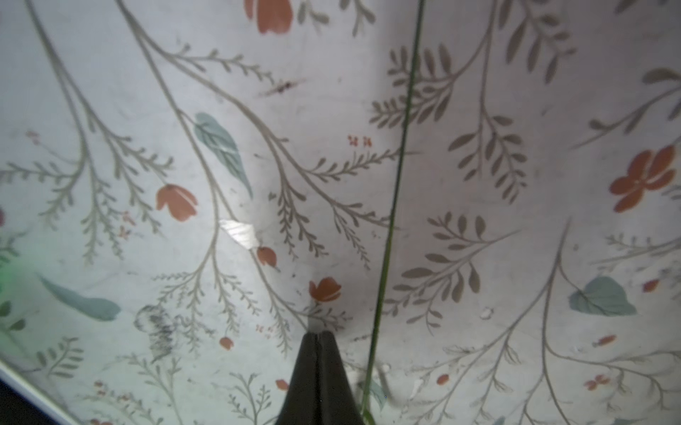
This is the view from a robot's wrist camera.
**Question:** The gripper tips — how far from the orange daisy-like bloom located at (325,293)? Round it.
**Answer:** Looks like 2 centimetres.

